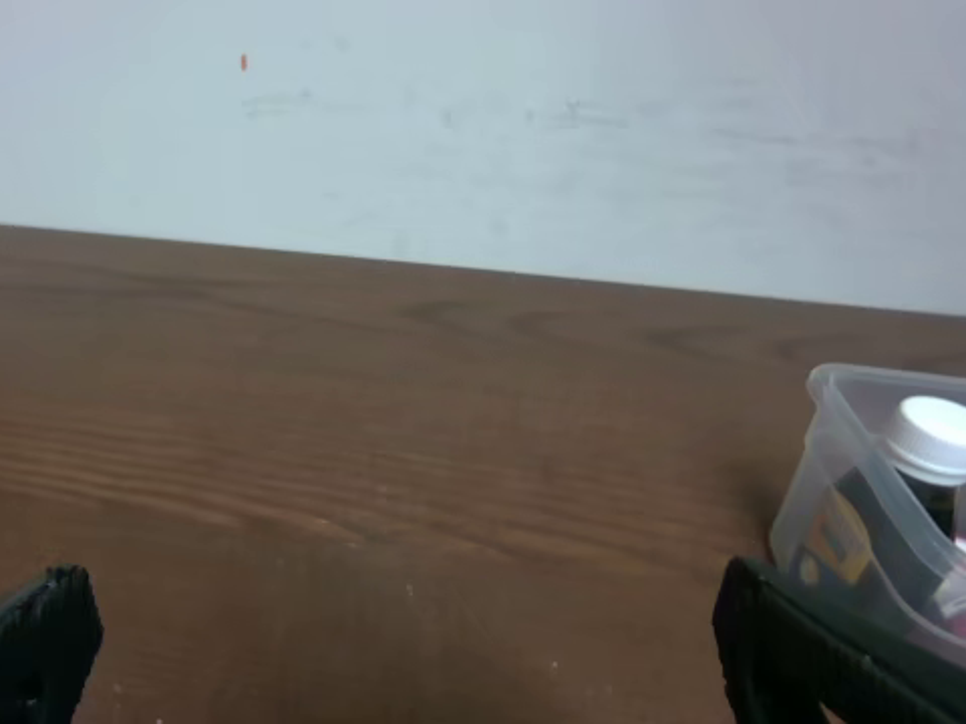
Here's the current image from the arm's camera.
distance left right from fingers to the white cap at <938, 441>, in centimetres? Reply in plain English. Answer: To be in line with the white cap at <938, 441>, the fingertips should slide 20 centimetres to the right.
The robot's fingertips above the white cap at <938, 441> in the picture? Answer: No.
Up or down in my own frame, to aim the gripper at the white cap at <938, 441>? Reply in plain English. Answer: To aim directly at the white cap at <938, 441>, the end effector must shift, in its own frame, down.
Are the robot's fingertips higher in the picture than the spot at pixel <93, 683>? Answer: Yes.
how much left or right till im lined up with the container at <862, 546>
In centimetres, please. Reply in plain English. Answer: To be in line with the container at <862, 546>, the fingertips should slide 19 centimetres to the right.
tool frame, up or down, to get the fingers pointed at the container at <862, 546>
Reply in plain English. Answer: To aim directly at the container at <862, 546>, the end effector must shift, in its own frame, down.
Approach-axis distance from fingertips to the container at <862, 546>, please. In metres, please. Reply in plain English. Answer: Only counting the approach direction, the container at <862, 546> is forward of the fingertip plane by 0.13 metres.
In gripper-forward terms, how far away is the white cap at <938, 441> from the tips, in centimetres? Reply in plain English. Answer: In the gripper's forward direction, the gap from the tips to the white cap at <938, 441> measures 13 centimetres.
